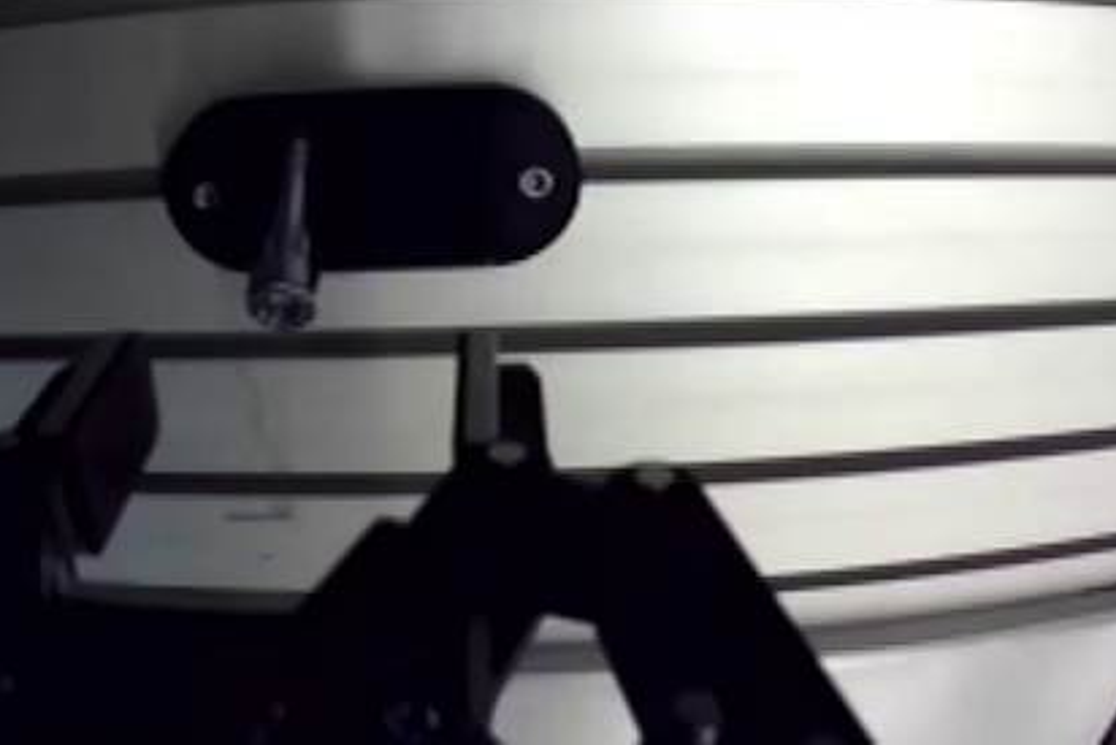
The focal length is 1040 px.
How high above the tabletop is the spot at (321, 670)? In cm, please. 18
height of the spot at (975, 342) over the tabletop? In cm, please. 0
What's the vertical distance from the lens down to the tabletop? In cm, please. 24
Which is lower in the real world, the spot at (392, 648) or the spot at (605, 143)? spot at (605, 143)
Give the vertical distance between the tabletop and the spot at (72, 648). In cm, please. 18
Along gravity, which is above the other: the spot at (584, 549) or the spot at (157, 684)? spot at (157, 684)
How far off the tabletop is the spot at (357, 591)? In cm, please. 17
